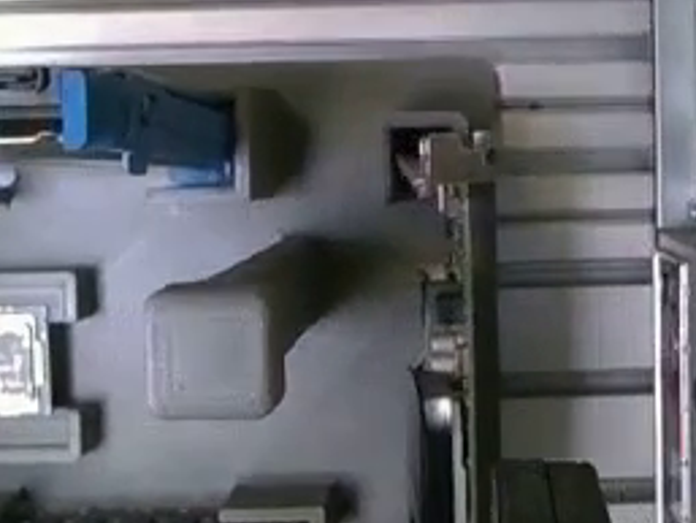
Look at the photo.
- How far from the ram near (120,521) is point (637,470), in centimeters? Digits only.
= 18
- How far from point (215,432) is point (350,502), in centimeters? Digits only.
= 5
- How far from point (423,131) is point (125,42), in centimeters? Digits only.
= 12
- How far from point (25,453) is point (564,277), in centimeters? Digits only.
= 19
- At what distance from the camera does the ram near (120,521) appear, in centimeters? Digits only.
= 38
